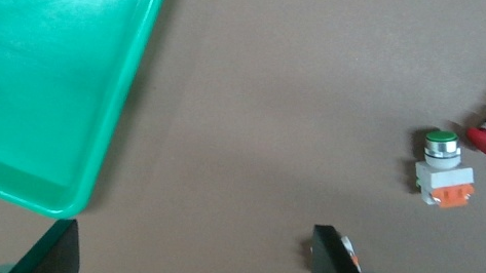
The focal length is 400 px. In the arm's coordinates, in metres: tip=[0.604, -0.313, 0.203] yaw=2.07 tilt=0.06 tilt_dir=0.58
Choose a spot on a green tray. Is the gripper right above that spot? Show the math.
Green tray: at (2, 42)
Where the gripper would land: (209, 133)
Gap right in the picture ≈ -0.181 m
Gap up in the picture ≈ 0.086 m
Picture right, in the arm's axes = (cos(yaw), sin(yaw)) = (cos(2.07), sin(2.07)) = (-0.479, 0.878)
Picture up, in the arm's axes = (-sin(yaw), cos(yaw)) = (-0.878, -0.479)
Move = gap right × picture right + gap up × picture up = -0.181 × (-0.479, 0.878) + 0.086 × (-0.878, -0.479) = (0.011, -0.200) m
Target = tip + move = (0.604, -0.313) + (0.011, -0.200) = (0.615, -0.513) m
Distance to move = √(0.011² + (-0.200)²) = 0.200 m
Lined up (within 0.02 m)? 0.200 ≥ 0.02, so no
